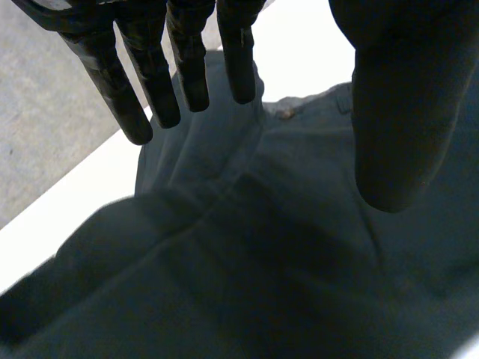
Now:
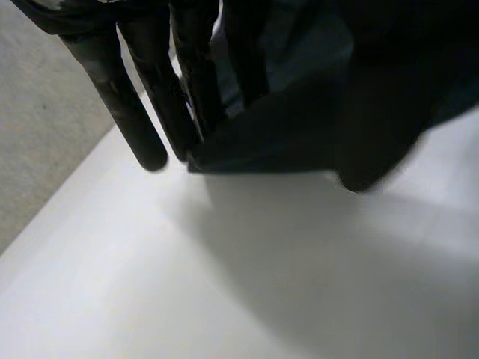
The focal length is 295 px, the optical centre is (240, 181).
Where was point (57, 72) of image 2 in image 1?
[27, 125]
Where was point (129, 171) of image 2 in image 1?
[68, 226]
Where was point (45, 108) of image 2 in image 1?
[11, 153]
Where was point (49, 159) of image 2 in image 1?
[8, 194]
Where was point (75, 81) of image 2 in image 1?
[42, 133]
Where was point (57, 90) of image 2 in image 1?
[24, 140]
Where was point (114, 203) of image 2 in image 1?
[50, 252]
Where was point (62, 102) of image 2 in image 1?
[27, 149]
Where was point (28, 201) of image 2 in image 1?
out of view
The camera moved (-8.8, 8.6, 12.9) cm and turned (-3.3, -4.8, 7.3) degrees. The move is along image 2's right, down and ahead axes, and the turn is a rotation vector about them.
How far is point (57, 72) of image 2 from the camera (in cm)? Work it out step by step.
In image 1: (27, 125)
Lens distortion: small
With the camera's turn undone = (27, 125) rotated by (3.3, 4.8, -7.3) degrees = (55, 136)
Parallax in y = 136 - 72 = 64 px
Pixels from centre = 136 - 181 = -45 px
Depth = (focal length × move down - pixels from centre × move ahead) / parallax = (295 × 8.6 - (-45) × 12.9) / 64 = (2537 - (-580.5)) / 64 = 3117.5 / 64 = 48.7 cm
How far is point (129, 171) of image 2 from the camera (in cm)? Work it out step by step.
In image 1: (68, 226)
Lens distortion: small
With the camera's turn undone = (68, 226) rotated by (3.3, 4.8, -7.3) degrees = (106, 226)
Parallax in y = 226 - 171 = 55 px
Pixels from centre = 226 - 181 = 45 px
Depth = (focal length × move down - pixels from centre × move ahead) / parallax = (295 × 8.6 - 45 × 12.9) / 55 = (2537 - 580.5) / 55 = 1956.5 / 55 = 35.6 cm
